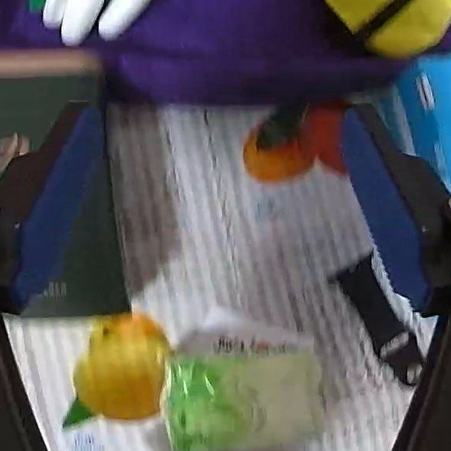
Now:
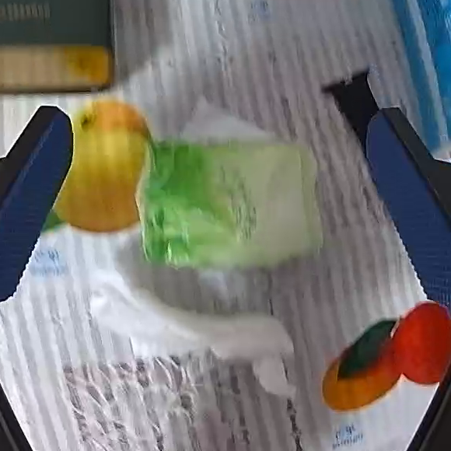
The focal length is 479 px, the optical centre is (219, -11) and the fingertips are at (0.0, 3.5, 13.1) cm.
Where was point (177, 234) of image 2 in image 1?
[198, 432]
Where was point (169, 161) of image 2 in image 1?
[188, 375]
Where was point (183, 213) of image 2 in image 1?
[203, 415]
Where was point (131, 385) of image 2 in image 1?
out of view
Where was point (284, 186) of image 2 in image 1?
[291, 390]
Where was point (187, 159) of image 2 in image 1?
[203, 373]
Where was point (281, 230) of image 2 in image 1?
[289, 421]
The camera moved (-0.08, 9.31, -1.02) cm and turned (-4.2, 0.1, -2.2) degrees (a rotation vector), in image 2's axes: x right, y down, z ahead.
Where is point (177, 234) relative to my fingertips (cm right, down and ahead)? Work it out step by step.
In image 1: (198, 432)
Lens distortion: too large to triangulate
Depth by eye ~ 17.2 cm
Right of the camera ~ -1.7 cm
Down from the camera ~ 9.8 cm
From the fingertips = (right, down, depth) - fingertips = (-1.7, 9.8, 17.2) - (0.0, 3.5, 13.1) = (-1.7, 6.3, 4.1) cm
Between the fingers? no
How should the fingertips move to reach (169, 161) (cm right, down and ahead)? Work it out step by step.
In image 1: (188, 375)
Lens distortion: too large to triangulate
Depth by eye ~ 18.7 cm
Right of the camera ~ -2.0 cm
Down from the camera ~ 7.1 cm
From the fingertips = (right, down, depth) - fingertips = (-2.0, 7.1, 18.7) - (0.0, 3.5, 13.1) = (-2.0, 3.6, 5.6) cm
Between the fingers? no
